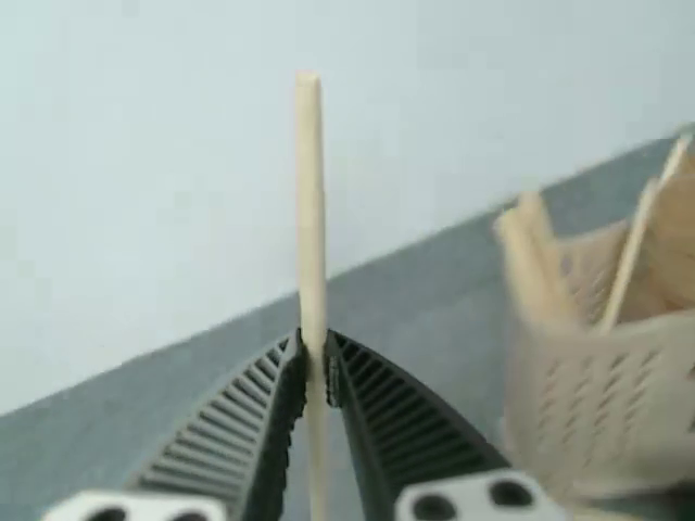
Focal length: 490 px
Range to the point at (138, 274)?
The z-distance from the camera to the point at (138, 274) is 48.4 centimetres.
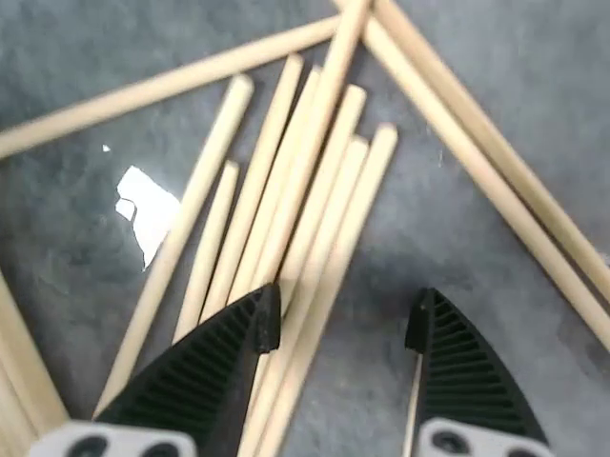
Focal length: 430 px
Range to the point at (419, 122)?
The z-distance from the camera to the point at (419, 122) is 11.7 centimetres.
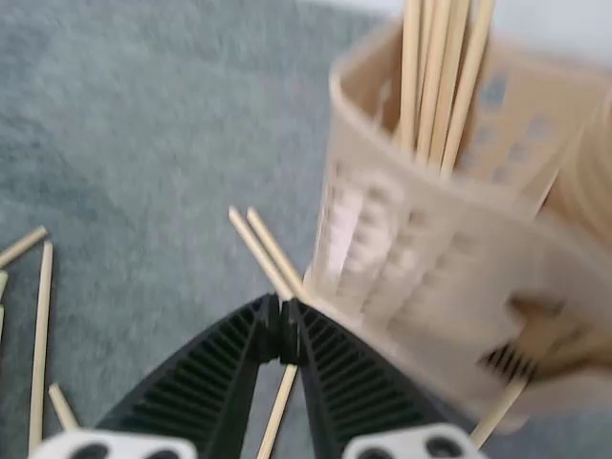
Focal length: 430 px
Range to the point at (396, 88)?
The z-distance from the camera to the point at (396, 88) is 16.3 centimetres.
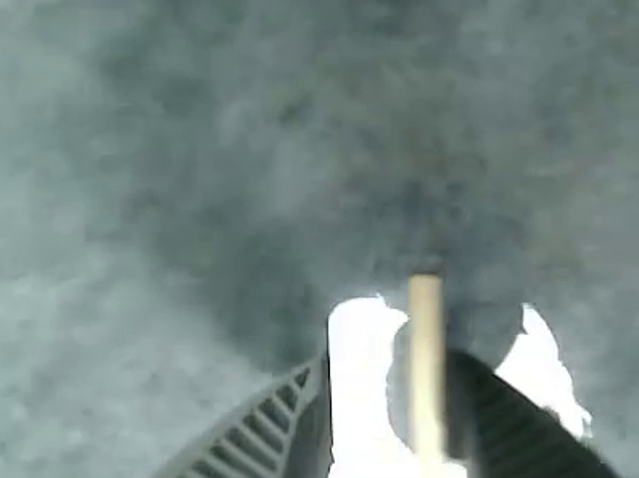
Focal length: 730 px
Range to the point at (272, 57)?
The z-distance from the camera to the point at (272, 57) is 9.9 centimetres.
